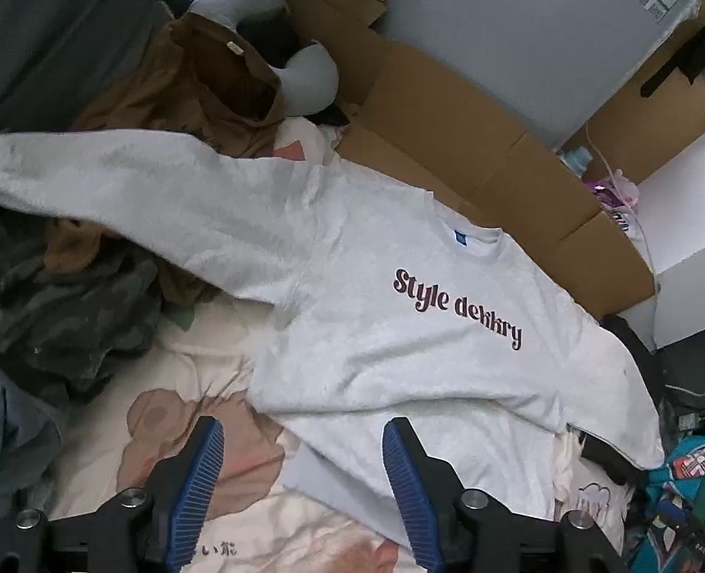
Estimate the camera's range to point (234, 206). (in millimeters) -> 438 mm from the camera.
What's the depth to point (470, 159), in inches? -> It's 27.3 in away.
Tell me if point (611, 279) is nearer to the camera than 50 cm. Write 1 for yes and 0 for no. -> 0
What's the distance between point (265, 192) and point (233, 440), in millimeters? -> About 326 mm apart.
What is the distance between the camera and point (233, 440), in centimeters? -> Looks like 38.8 cm.
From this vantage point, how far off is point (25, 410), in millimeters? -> Maybe 223 mm.
